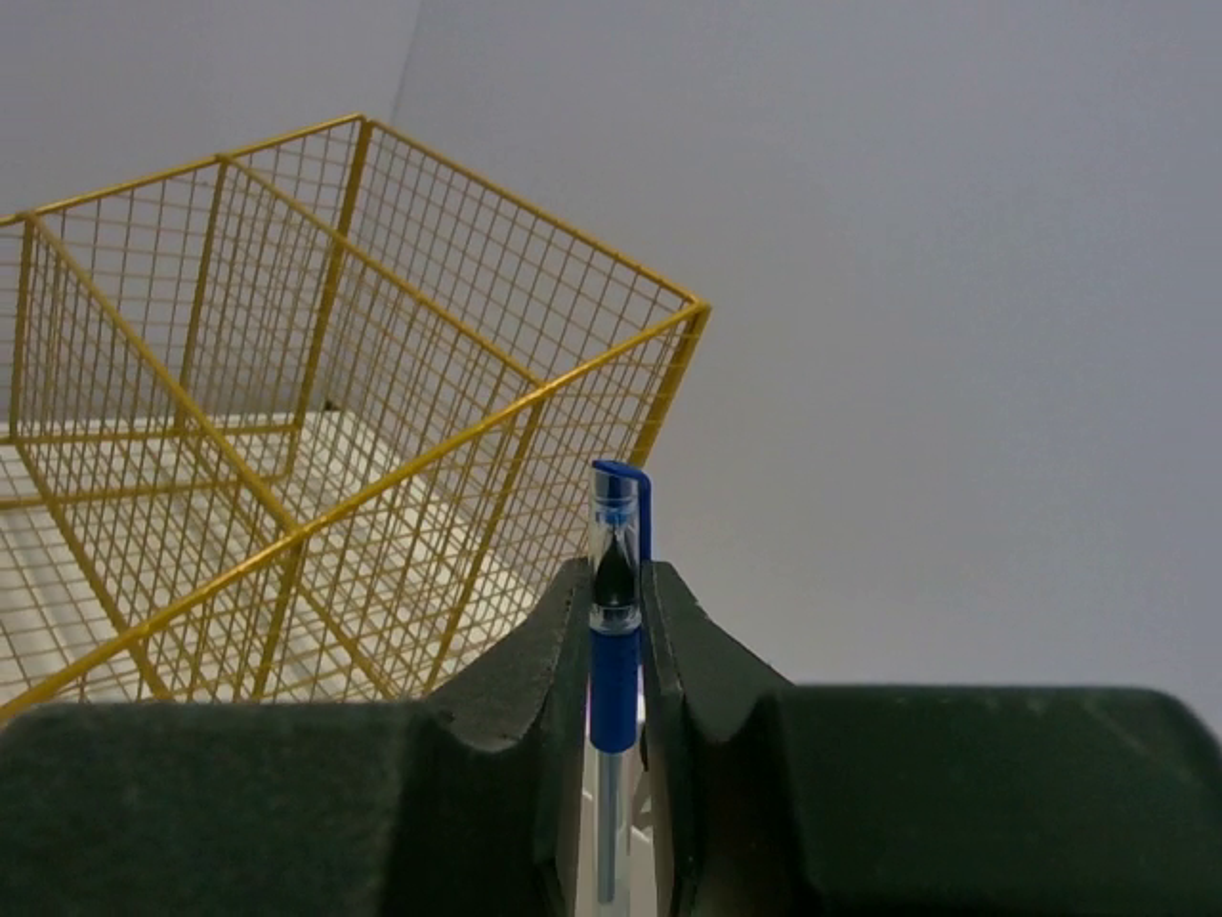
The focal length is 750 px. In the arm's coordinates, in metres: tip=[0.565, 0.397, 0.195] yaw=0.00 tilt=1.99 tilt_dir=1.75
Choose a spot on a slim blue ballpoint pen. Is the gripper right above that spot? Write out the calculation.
Slim blue ballpoint pen: at (621, 530)
Where the gripper would land: (610, 581)
Error right in the image ≈ -0.003 m
Error up in the image ≈ -0.006 m (measured parallel to the ground, though from here the point appears above the landing spot)
Image right, in the arm's axes = (cos(yaw), sin(yaw)) = (cos(0.00), sin(0.00)) = (1.000, 0.000)
Image up, in the arm's axes = (-sin(yaw), cos(yaw)) = (0.000, 1.000)
Move = error right × image right + error up × image up = -0.003 × (1.000, 0.000) + (-0.006) × (0.000, 1.000) = (-0.003, -0.006) m
Target = tip + move = (0.565, 0.397) + (-0.003, -0.006) = (0.562, 0.391) m
Distance to move = √((-0.003)² + (-0.006)²) = 0.007 m
Lined up (within 0.02 m)? 0.007 < 0.02, so yes
